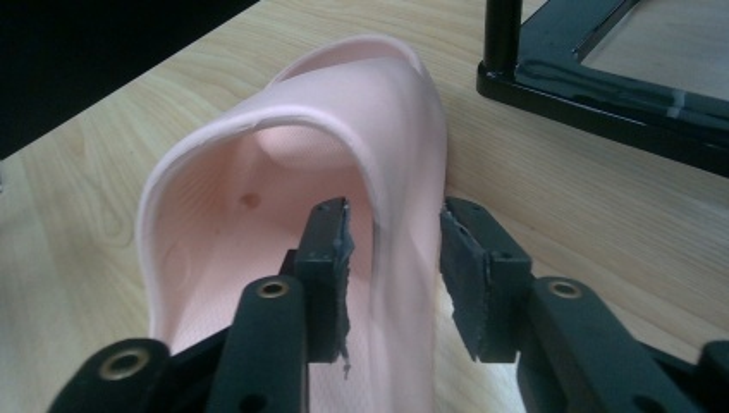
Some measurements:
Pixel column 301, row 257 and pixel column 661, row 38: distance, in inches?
approx. 9.3 in
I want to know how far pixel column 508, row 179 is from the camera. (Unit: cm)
approx. 16.8 cm
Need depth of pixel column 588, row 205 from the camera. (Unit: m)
approx. 0.151 m
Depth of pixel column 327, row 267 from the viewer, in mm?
approx. 72 mm
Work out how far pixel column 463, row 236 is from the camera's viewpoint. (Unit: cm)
approx. 8.3 cm
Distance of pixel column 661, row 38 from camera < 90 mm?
nope
